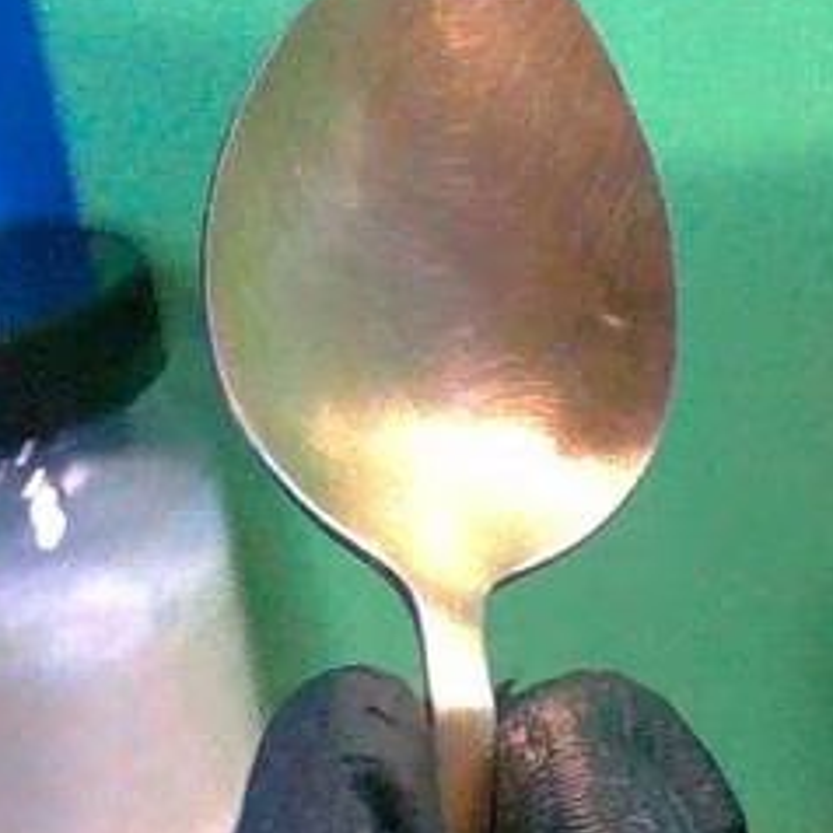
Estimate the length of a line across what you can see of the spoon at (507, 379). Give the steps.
Real size ~ 3.7 cm
Edges: (289, 485), (674, 299)
Apparent size = sqrt((674 - 289)**2 + (485 - 299)**2) = 428 px
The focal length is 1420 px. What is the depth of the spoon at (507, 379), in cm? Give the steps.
Distance from the camera = focal length * real size / apparent size = 1420 * 3.7 / 428 = 12.3 cm
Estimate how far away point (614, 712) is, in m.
0.091
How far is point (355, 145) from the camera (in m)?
0.115
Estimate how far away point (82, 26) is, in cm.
32.4
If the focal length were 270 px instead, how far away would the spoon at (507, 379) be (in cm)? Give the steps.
Distance from the camera = focal length * real size / apparent size = 270 * 3.7 / 428 = 2.3 cm
